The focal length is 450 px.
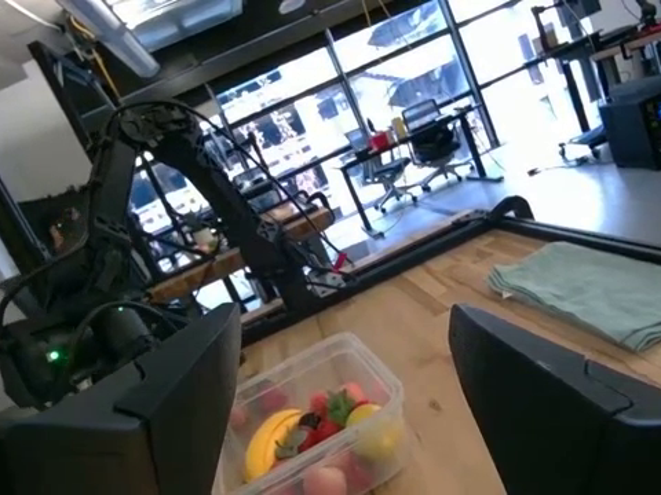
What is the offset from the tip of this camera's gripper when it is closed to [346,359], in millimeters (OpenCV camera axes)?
(9, 100, 365)

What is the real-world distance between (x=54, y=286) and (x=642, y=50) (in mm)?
3606

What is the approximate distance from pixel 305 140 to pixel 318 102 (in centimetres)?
38.0

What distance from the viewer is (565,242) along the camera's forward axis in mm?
609

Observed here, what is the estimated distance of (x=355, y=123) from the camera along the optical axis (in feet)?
14.02

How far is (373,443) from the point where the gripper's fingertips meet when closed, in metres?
0.27

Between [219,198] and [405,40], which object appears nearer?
[219,198]

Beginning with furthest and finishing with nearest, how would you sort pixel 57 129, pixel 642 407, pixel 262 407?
1. pixel 57 129
2. pixel 262 407
3. pixel 642 407

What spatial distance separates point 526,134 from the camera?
435.9 centimetres

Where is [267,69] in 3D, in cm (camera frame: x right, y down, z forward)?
(-57.8, -162.9, 407.5)

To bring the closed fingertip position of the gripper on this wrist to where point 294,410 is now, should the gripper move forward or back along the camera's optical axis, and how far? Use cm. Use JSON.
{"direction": "forward", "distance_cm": 34.5}

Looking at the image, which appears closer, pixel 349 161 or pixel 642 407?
pixel 642 407

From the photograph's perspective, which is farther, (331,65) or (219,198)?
(331,65)

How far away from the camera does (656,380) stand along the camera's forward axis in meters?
0.35

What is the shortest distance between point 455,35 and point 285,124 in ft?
5.80

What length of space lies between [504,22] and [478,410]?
4.87m

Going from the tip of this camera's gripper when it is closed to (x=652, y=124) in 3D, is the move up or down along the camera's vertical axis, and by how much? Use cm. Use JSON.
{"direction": "up", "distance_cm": 82.6}

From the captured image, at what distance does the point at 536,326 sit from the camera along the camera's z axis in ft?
1.54

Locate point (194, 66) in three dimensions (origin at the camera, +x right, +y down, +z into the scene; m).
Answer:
(-1.213, -1.613, 3.947)

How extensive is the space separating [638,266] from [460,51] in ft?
13.85

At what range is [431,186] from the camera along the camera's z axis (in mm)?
4619

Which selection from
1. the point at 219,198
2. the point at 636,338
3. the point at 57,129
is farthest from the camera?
the point at 57,129

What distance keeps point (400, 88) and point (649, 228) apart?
8.564ft

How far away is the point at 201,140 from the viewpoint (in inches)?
24.71

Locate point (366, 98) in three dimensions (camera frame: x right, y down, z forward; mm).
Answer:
(339, -1411, 4250)

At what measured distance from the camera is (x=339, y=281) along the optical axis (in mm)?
825

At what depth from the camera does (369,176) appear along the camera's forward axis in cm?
424.6
